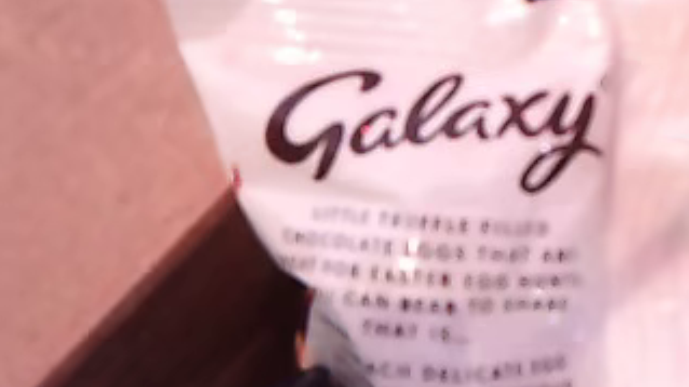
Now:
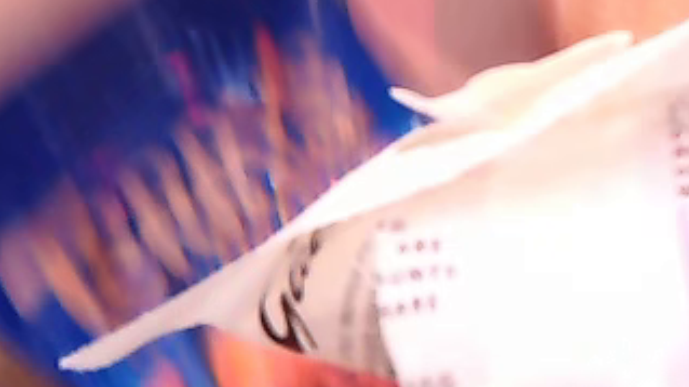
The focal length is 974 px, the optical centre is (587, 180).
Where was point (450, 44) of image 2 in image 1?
out of view
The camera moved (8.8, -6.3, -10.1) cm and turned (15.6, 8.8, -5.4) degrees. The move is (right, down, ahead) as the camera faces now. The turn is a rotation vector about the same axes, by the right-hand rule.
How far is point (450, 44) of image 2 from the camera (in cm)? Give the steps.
Match in image 1: out of view, so can't triangulate
Depth by eye ~ 42.2 cm
